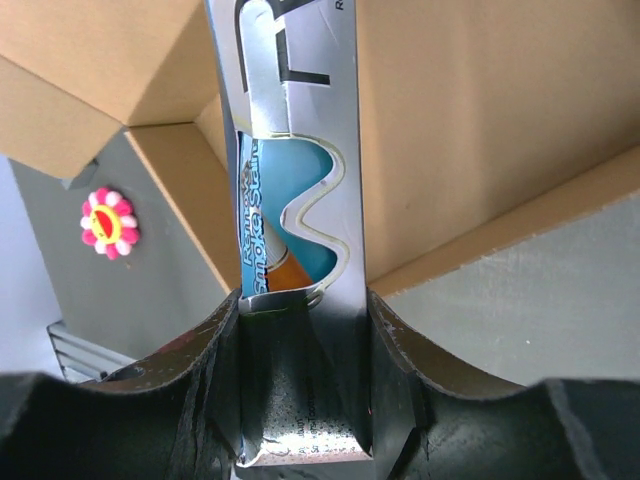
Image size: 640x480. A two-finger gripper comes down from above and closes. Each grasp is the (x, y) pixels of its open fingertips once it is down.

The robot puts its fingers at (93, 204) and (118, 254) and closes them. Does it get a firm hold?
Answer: No

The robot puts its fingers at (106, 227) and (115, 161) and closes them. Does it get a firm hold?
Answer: No

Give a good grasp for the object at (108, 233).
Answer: [[99, 179], [132, 262]]

